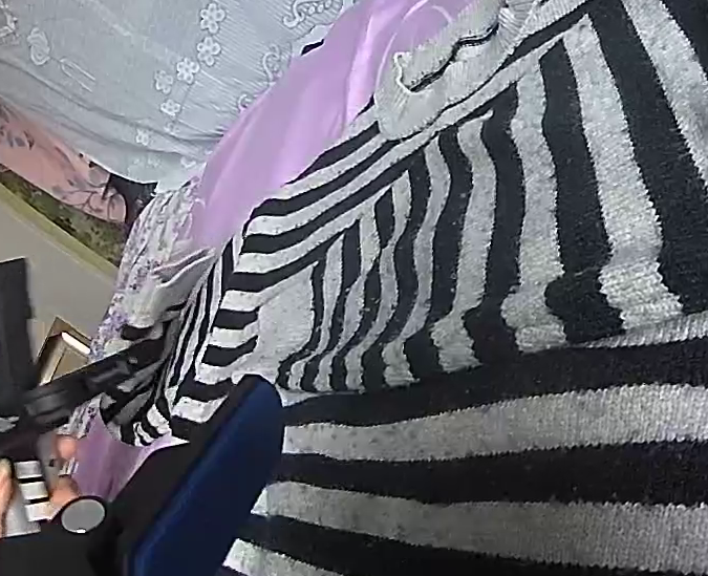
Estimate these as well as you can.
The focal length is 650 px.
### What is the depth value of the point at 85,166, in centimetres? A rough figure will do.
Roughly 156 cm.

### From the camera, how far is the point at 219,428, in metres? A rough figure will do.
Roughly 0.11 m.

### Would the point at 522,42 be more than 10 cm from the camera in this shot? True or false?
True.

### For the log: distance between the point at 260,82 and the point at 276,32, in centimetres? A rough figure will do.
Roughly 10 cm.

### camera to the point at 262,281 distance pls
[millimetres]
Roughly 416 mm.

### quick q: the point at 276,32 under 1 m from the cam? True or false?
True.

